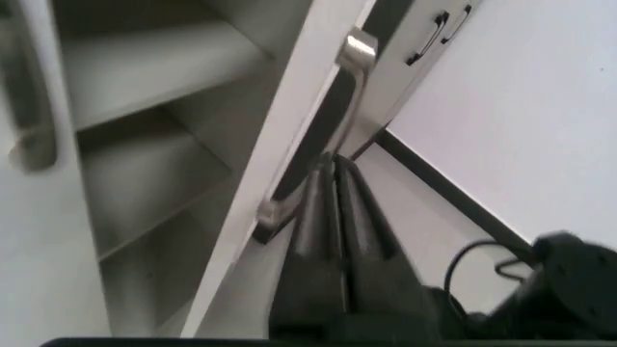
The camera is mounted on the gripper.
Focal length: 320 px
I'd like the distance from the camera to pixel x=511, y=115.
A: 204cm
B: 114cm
B
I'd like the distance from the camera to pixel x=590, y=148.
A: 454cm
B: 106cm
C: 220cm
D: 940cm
B
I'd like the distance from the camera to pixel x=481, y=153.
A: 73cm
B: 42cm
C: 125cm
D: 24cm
C
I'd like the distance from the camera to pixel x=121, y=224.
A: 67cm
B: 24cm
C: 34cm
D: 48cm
D
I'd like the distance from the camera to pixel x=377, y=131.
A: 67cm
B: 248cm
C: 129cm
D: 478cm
C
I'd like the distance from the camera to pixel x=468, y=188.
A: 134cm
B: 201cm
A
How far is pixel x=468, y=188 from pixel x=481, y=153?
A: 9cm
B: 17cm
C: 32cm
B
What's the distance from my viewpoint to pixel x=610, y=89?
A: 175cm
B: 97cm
B
